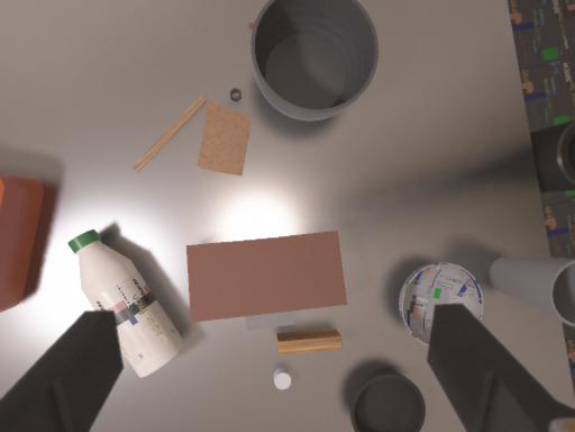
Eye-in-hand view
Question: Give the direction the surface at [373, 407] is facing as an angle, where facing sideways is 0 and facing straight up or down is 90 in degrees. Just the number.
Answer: 90

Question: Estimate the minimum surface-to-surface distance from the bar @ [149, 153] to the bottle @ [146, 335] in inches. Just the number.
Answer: 3.0

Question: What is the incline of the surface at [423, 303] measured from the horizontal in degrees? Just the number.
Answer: 0

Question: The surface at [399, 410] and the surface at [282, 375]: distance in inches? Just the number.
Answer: 6.1

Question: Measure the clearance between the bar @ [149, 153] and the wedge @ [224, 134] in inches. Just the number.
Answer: 0.5

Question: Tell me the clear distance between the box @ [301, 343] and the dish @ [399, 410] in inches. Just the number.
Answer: 2.0

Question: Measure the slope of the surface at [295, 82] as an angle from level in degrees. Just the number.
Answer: 0

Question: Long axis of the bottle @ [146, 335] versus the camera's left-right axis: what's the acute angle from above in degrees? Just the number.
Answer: 58

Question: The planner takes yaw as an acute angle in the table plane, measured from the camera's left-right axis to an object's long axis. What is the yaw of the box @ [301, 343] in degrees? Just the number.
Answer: 3

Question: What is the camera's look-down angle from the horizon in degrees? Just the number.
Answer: 85

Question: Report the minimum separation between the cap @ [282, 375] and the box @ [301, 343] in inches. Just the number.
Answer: 1.1

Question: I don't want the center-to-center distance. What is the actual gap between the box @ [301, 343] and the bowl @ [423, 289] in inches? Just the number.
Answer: 2.9

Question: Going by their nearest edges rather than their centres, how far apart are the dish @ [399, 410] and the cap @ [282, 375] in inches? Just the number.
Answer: 2.9

